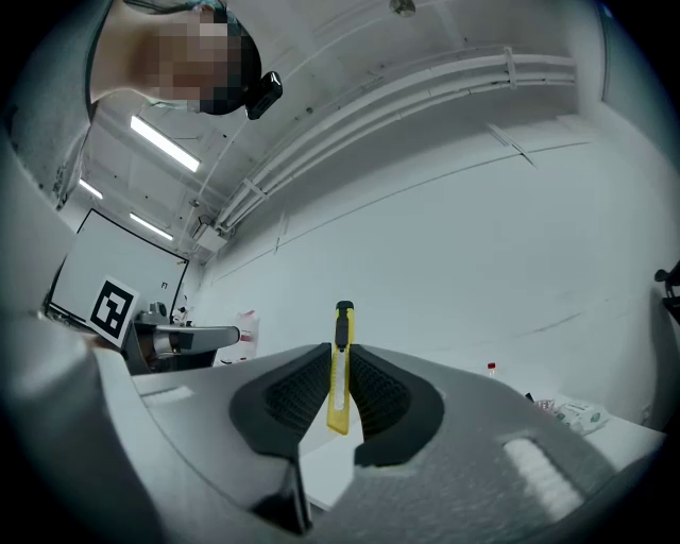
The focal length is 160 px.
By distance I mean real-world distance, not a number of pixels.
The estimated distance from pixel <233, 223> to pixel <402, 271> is 2.6m.
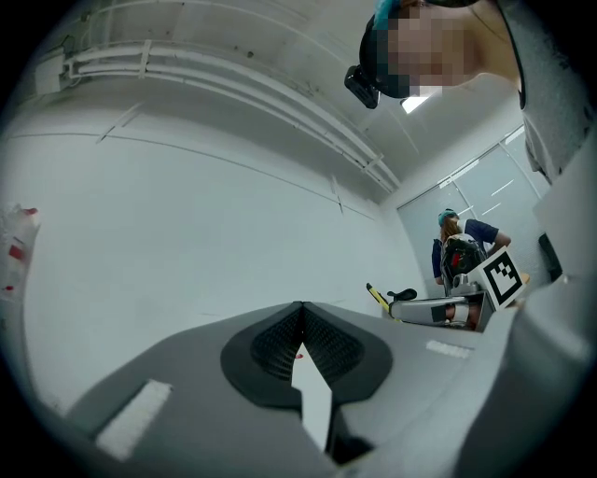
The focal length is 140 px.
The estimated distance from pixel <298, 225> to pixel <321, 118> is 1.1m.
